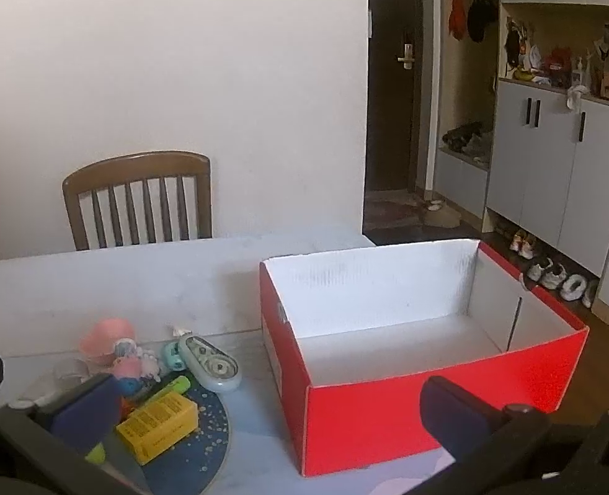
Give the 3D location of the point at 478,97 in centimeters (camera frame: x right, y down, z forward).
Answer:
(124.2, -106.9, 300.3)

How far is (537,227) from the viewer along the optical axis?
227.8 centimetres

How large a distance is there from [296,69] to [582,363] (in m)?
1.559

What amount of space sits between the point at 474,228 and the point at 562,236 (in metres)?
0.799

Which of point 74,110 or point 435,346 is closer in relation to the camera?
point 435,346

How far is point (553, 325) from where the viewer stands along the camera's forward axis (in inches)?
16.15

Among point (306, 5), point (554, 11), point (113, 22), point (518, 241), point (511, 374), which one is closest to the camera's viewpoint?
point (511, 374)

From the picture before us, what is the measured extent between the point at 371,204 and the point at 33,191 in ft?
7.471

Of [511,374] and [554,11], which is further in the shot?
[554,11]

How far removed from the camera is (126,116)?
4.200 feet

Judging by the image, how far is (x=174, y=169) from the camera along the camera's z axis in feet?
4.423

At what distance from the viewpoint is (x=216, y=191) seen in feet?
4.779

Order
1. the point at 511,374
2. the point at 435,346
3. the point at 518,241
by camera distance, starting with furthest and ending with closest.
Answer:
the point at 518,241
the point at 435,346
the point at 511,374

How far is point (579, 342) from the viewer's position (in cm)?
36.7

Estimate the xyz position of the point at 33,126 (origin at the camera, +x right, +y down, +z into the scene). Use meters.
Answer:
(-0.817, -0.383, 1.202)

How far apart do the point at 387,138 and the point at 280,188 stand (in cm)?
193.9

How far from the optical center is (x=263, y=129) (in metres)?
1.417

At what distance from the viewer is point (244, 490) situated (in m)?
0.345

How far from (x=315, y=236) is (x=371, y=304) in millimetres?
291

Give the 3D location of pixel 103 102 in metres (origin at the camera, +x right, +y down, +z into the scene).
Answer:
(-0.594, -0.442, 1.244)

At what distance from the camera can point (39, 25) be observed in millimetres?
1088

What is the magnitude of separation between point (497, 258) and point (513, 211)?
7.196 feet

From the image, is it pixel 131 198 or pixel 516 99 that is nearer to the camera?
pixel 131 198
